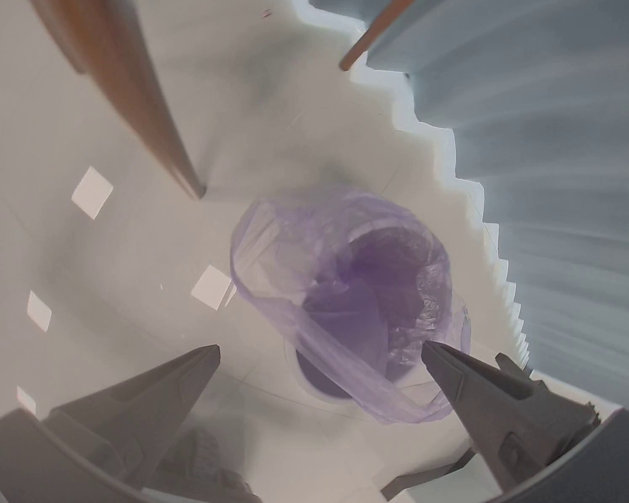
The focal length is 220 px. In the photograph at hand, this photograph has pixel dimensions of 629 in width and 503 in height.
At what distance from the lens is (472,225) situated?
2.208ft

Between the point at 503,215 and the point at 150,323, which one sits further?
the point at 503,215

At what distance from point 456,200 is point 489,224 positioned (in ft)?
0.663

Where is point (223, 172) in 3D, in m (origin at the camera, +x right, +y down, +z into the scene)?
(-0.165, -0.141, 0.364)

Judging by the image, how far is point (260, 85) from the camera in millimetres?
355

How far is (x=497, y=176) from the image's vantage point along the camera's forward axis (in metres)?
0.450

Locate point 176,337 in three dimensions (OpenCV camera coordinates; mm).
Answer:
(-300, 190, 416)

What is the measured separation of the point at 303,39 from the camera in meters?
0.361

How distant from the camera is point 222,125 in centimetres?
34.7

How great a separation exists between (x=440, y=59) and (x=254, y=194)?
1.595ft

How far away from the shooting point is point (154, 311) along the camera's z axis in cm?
39.3

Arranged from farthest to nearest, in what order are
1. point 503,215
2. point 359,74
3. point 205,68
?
point 503,215, point 359,74, point 205,68

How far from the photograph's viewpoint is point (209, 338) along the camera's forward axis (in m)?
0.440

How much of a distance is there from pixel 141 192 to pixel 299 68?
40.8 centimetres

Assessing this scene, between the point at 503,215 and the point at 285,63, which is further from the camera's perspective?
the point at 503,215

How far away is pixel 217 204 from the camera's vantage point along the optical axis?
371mm

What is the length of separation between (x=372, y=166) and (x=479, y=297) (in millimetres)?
722

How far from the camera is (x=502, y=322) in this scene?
2.870 ft

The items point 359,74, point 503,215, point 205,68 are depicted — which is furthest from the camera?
point 503,215

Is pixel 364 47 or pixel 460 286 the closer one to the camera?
pixel 364 47

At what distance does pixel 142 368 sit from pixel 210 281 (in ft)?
0.929

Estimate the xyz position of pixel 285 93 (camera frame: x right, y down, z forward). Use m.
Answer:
(-0.059, -0.316, 0.374)

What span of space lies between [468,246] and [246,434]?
927mm
